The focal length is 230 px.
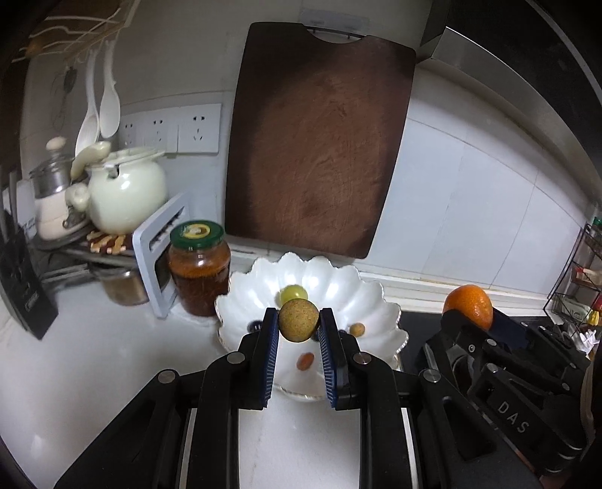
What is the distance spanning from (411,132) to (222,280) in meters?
0.393

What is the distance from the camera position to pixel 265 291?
400mm

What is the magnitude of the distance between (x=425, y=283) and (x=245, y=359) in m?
0.497

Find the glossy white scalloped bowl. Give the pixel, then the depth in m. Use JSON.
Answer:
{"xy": [339, 278], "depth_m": 0.436}

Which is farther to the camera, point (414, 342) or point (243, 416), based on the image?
point (414, 342)

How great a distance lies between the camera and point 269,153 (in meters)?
0.334

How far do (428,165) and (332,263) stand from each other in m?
0.268

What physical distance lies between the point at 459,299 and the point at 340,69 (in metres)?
0.333

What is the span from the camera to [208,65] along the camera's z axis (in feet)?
0.899

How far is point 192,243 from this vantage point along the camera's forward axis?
289mm

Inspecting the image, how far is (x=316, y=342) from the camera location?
34.6 centimetres

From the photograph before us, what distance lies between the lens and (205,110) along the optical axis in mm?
317

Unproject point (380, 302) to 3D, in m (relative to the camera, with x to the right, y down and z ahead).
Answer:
(0.144, 0.082, 0.378)

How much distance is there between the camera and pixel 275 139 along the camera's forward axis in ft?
1.058

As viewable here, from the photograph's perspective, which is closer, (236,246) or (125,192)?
(125,192)

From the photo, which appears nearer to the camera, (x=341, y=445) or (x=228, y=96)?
(x=341, y=445)

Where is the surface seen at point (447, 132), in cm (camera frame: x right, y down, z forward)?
(26.5, -21.8, 30.2)

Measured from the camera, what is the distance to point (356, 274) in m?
0.425
